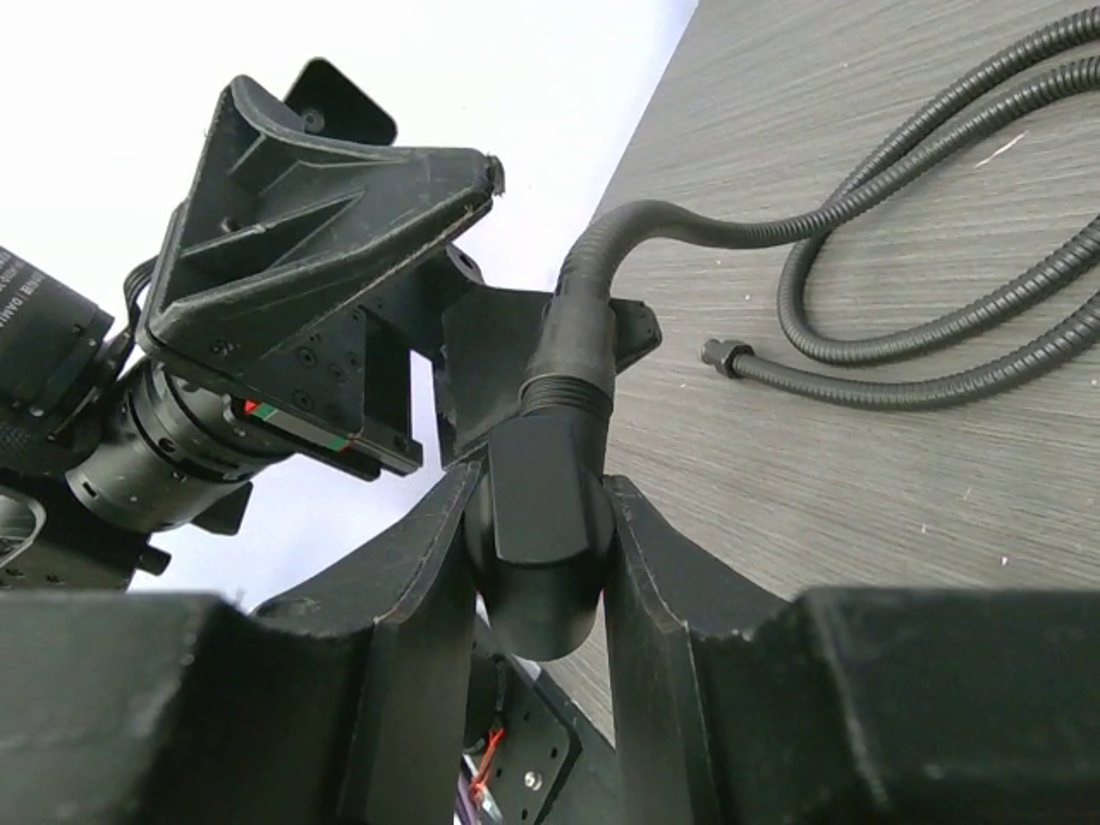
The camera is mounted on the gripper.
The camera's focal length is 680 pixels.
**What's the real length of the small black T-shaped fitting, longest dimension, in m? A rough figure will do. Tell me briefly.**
I'd put the small black T-shaped fitting at 0.04m.

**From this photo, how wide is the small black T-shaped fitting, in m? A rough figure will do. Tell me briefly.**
Just about 0.02m.

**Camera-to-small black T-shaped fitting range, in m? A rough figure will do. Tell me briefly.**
It's about 0.10m away.

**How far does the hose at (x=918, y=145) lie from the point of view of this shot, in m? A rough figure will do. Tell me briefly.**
The camera is 0.38m from the hose at (x=918, y=145).

